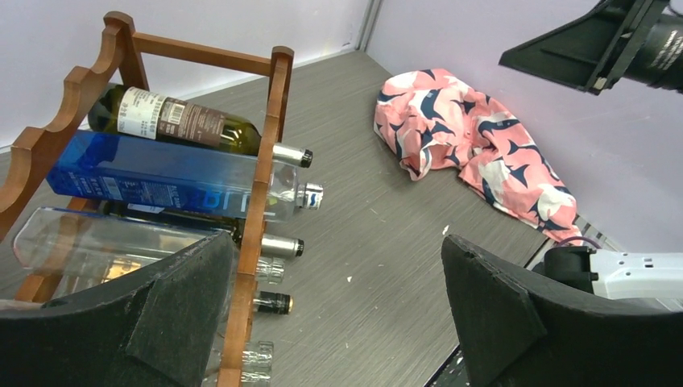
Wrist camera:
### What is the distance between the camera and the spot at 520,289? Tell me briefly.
The distance between the lens and the spot at 520,289 is 8.3cm.

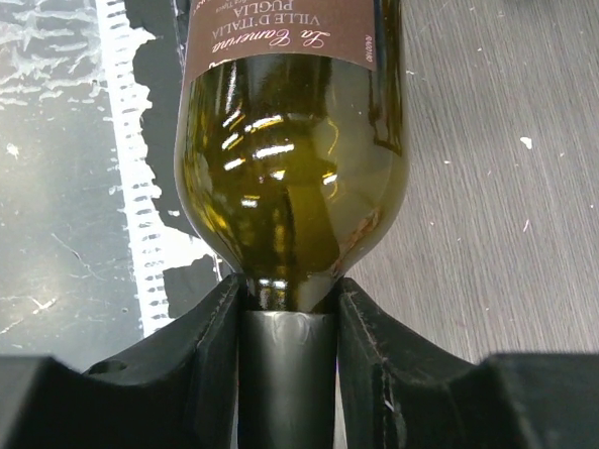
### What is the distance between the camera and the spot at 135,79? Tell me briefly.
The distance between the lens and the spot at 135,79 is 37.0cm.

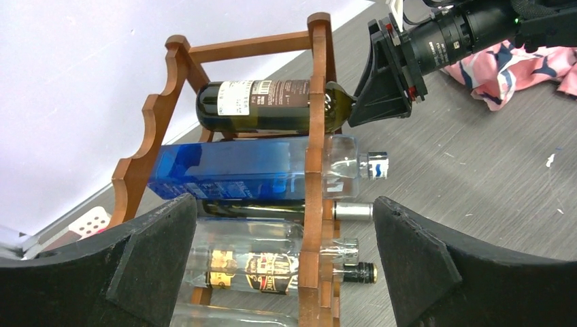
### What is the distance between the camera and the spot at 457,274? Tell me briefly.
The distance between the lens and the spot at 457,274 is 7.4cm.

